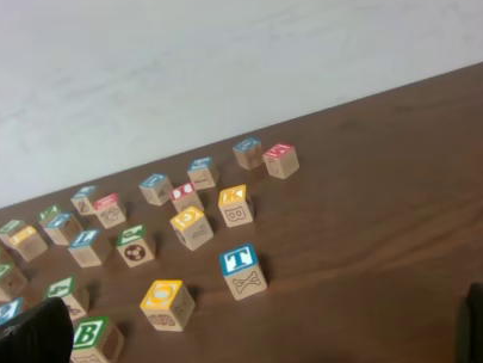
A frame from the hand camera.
[request] For a narrow frame that holds only half the photo, left or right, which half should go in so the yellow-faced cube at x=167, y=306 is excluded?
[reply] Right.
[request] Which side edge of the frame is the yellow-faced cube at x=167, y=306 closest to: right or left?
[reply] Left.
